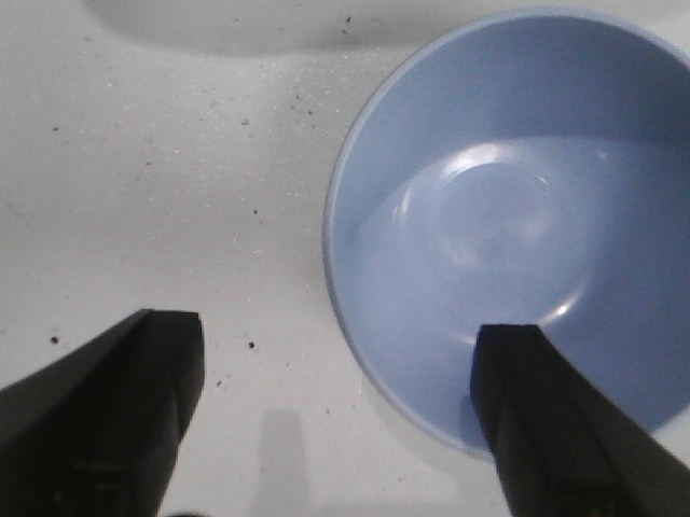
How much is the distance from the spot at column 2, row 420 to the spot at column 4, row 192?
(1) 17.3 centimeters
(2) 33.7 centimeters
1
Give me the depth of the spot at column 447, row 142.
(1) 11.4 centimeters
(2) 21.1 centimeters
2
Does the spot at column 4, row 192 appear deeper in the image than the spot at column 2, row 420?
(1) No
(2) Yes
2
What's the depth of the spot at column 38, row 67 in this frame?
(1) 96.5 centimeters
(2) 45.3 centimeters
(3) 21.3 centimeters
3
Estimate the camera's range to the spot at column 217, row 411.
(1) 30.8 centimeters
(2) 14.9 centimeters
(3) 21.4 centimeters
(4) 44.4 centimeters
3
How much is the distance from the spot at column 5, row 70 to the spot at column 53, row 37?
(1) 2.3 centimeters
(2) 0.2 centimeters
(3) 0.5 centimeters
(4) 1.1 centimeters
1
